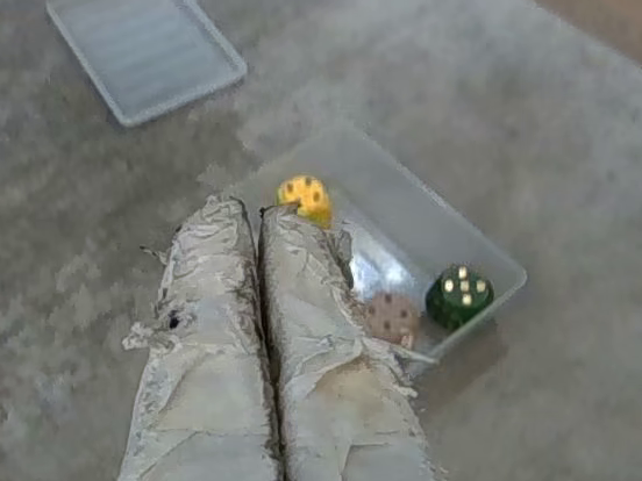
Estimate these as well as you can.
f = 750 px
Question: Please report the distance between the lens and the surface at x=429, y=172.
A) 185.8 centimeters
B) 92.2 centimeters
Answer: B)

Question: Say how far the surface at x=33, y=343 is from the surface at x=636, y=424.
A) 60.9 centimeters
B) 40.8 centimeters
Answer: A)

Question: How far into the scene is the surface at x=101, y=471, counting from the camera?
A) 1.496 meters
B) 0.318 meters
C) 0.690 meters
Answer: C)

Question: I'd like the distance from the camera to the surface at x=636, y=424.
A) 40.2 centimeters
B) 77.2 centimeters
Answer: B)

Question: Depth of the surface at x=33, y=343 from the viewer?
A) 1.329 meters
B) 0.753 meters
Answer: B)

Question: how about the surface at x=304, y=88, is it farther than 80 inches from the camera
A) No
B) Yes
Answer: A)

